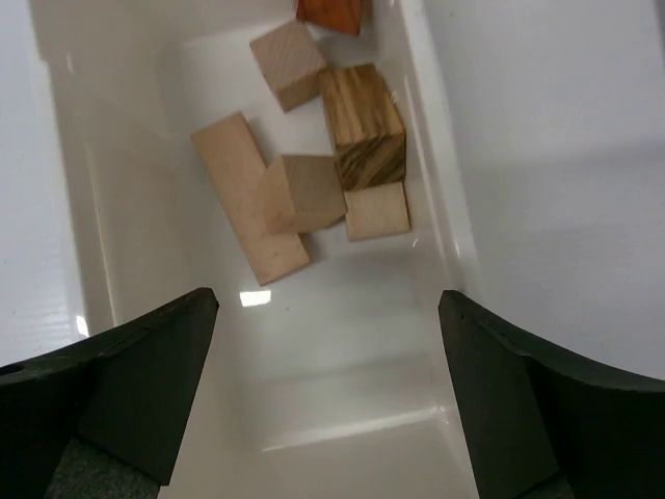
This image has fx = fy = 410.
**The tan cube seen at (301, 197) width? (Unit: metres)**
0.043m.

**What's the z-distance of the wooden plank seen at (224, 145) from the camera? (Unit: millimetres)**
215mm.

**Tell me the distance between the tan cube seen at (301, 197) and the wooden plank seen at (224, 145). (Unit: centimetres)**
5.9cm.

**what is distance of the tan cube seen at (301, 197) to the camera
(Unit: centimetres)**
18.9cm.

